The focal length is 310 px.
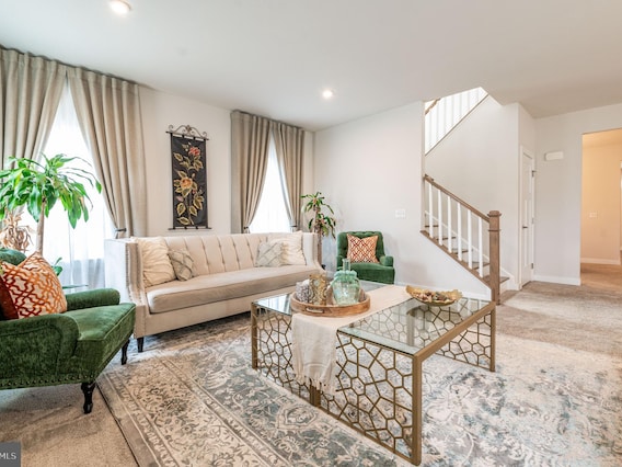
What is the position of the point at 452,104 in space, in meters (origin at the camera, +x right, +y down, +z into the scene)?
(2.29, -2.09, 5.15)

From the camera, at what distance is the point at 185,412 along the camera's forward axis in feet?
5.34

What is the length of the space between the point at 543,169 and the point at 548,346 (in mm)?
3891

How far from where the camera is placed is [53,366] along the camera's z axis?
4.96 ft

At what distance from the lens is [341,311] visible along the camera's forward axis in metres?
1.79

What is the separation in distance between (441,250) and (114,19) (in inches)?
169

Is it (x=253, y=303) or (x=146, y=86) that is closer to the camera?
(x=253, y=303)

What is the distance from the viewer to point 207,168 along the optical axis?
14.2 ft

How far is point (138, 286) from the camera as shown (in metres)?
2.53

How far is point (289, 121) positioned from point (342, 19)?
2.67 meters

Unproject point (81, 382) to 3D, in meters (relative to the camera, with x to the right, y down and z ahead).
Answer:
(-1.21, 0.78, 1.56)

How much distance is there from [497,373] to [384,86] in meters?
3.23

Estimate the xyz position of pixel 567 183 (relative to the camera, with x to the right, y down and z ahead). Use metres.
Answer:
(4.02, -0.78, 5.09)

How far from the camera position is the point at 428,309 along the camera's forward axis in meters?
2.03

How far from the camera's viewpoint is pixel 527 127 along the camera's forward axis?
16.0 ft

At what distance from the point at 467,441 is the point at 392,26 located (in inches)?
114

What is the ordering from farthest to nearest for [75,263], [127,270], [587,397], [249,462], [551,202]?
[551,202]
[75,263]
[127,270]
[587,397]
[249,462]

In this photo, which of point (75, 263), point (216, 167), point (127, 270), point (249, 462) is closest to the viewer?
point (249, 462)

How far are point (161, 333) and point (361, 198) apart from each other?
3563mm

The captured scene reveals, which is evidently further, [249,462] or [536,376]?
[536,376]

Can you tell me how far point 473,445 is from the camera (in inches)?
56.5

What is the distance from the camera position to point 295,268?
3.70 m

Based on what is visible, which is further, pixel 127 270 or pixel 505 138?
pixel 505 138
